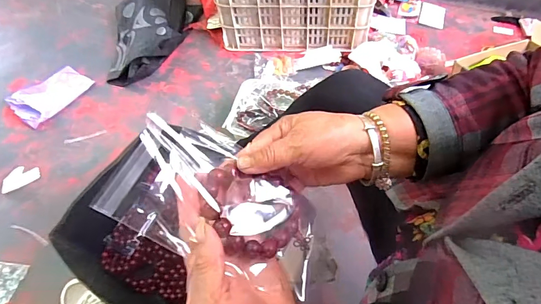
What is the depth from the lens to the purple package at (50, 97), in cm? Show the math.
Opposite edges: (16, 116), (79, 73)
Physical size across the line of sight ≈ 22.8 cm
Size in the image = √((79 - 16)² + (116 - 73)²) = 76 px
Focal length ≈ 350 px
Depth = focal length · physical size / size in the image = 350 · 22.8 / 76 = 105.0 cm
